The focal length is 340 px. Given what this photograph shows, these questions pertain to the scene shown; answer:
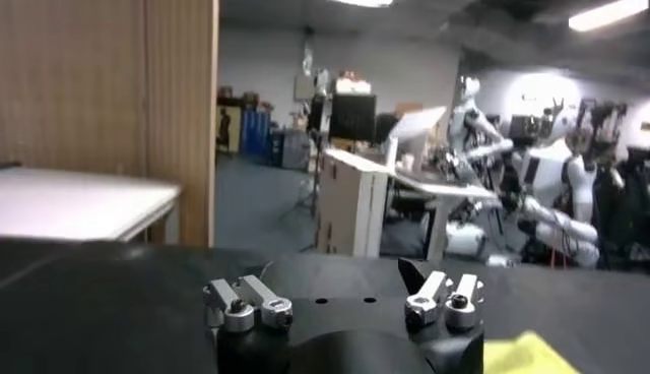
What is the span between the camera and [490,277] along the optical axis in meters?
0.662

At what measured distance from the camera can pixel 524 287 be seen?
2.007 ft

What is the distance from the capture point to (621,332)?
0.452 meters

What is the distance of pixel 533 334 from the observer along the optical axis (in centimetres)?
45.6
